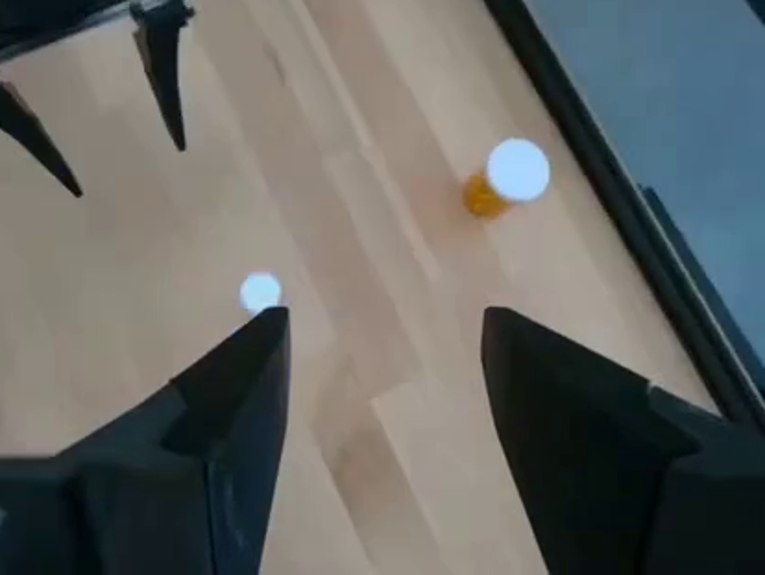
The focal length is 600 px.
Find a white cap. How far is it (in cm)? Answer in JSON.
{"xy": [516, 165], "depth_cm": 42.0}
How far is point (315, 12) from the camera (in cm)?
50.7
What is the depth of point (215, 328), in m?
0.437
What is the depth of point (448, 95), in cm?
50.1
